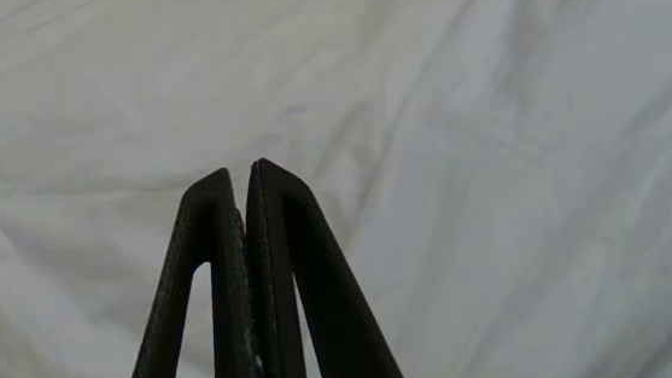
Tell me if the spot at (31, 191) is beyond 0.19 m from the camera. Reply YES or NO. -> YES
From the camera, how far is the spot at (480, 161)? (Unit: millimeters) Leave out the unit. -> 452
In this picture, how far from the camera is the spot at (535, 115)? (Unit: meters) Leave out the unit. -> 0.459
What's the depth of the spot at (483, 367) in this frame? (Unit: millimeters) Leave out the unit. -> 411
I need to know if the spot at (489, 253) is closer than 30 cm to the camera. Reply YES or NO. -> NO
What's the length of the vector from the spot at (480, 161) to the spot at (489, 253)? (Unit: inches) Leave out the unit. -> 2.1
